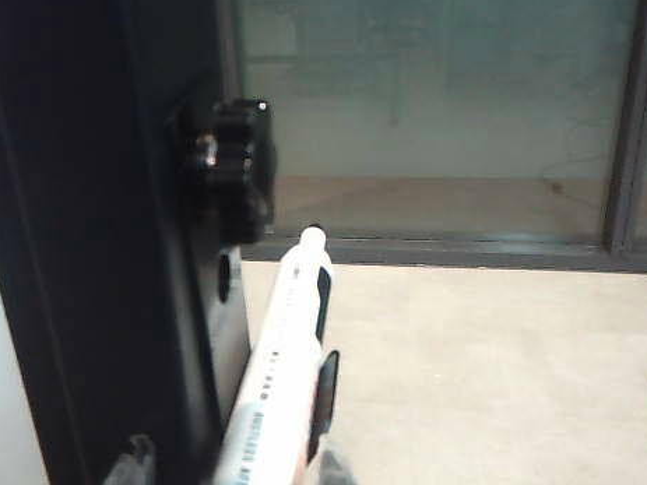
> Quick one: the white pen at pixel <273, 400> or the shelf at pixel <231, 161>, which is farther out from the camera?
the white pen
> nearer the camera? the point at <280, 309> or the point at <39, 158>
the point at <39, 158>
> Compare the depth of the point at <42, 418> and the point at <130, 190>. Which is farther?
the point at <42, 418>
> Is the point at <150, 348> more than 2 inches from where the picture was taken? Return a boolean.
true
> how far apart the shelf at pixel <231, 161> and the white pen at pixel <273, 400>
(Unit: inches)
1.7 inches
> The point at <175, 320> is how far from the camera? (Unit: inches)
3.7 inches
